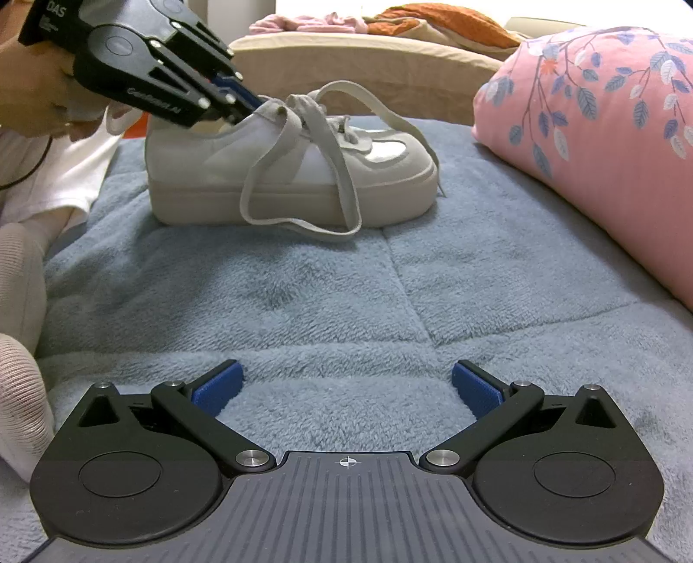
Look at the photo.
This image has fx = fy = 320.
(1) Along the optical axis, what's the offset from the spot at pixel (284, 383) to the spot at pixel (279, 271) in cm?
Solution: Around 5.4cm
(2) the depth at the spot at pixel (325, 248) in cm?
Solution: Around 21.7cm
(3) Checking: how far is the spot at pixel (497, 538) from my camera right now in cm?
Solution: Around 3.4cm
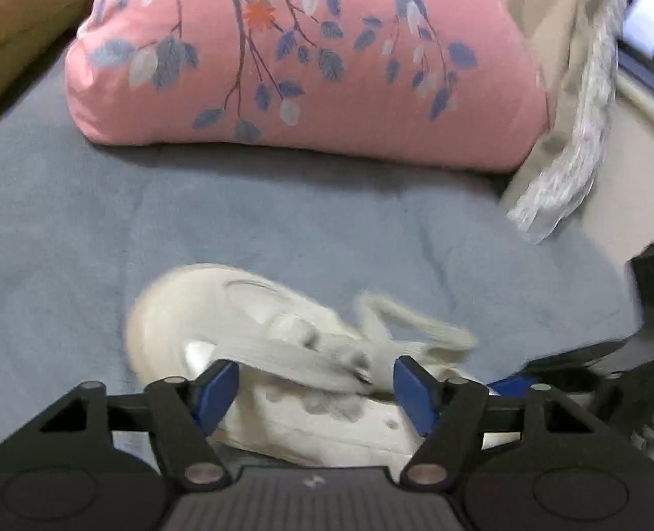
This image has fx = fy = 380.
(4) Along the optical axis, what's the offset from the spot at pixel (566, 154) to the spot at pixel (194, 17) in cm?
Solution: Around -24.7cm
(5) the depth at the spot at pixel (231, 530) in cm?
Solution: Around 4.6cm
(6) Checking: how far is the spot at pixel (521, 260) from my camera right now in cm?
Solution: Around 46.5cm
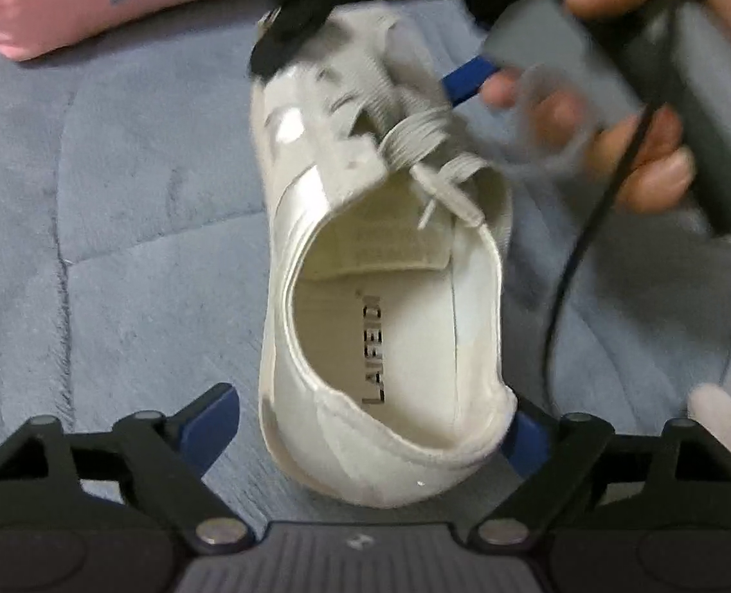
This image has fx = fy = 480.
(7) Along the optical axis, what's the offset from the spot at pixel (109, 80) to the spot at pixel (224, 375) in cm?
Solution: Around -8.7cm
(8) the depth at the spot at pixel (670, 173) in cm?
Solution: Around 11.3cm
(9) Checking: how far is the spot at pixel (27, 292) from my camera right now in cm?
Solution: Around 20.8cm
